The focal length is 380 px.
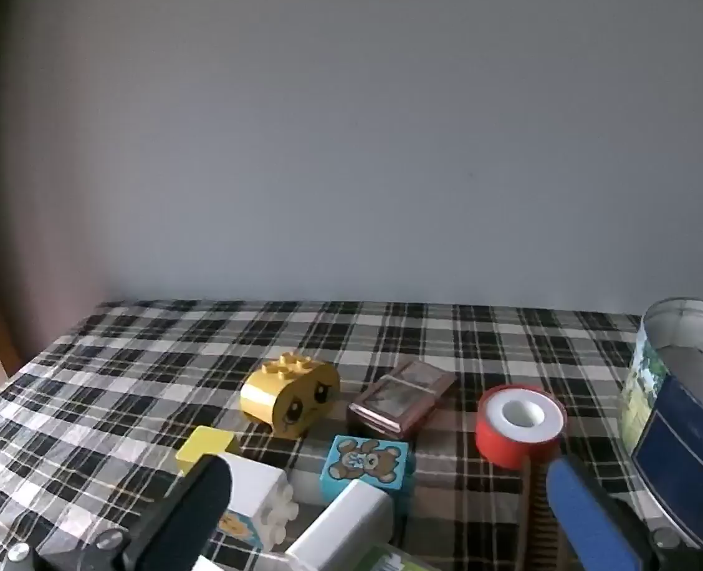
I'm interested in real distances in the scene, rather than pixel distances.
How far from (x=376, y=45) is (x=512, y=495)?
1.291ft

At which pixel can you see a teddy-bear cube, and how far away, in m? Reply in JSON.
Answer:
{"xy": [364, 465], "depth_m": 0.166}

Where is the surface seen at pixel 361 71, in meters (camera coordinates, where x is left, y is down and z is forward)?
(-0.005, -0.216, 0.342)

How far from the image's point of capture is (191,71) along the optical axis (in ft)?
1.217

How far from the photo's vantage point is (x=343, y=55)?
33.8cm

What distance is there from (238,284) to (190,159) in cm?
16.5

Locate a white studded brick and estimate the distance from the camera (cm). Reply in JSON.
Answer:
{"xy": [255, 493], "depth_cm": 15.2}

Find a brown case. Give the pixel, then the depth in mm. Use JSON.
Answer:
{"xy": [402, 404], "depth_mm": 230}

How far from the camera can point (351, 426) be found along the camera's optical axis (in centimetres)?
23.4

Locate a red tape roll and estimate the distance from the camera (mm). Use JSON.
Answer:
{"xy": [516, 432], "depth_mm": 188}

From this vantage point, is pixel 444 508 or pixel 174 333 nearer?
pixel 444 508

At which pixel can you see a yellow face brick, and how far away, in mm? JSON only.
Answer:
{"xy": [290, 398], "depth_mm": 219}

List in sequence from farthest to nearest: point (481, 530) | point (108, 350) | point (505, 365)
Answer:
point (108, 350) > point (505, 365) > point (481, 530)

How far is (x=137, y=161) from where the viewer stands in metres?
0.424

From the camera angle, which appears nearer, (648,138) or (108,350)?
(648,138)

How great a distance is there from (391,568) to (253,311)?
1.114ft

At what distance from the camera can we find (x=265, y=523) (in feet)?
0.483

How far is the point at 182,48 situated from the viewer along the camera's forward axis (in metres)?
0.362

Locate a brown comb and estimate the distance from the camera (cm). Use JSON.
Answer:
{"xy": [536, 546], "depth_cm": 12.4}

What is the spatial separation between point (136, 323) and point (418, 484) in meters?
0.390

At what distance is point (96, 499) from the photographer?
175mm

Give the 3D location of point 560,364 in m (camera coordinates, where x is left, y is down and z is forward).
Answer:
(-0.176, 0.063, 0.283)

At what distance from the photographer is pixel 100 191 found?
1.474 feet
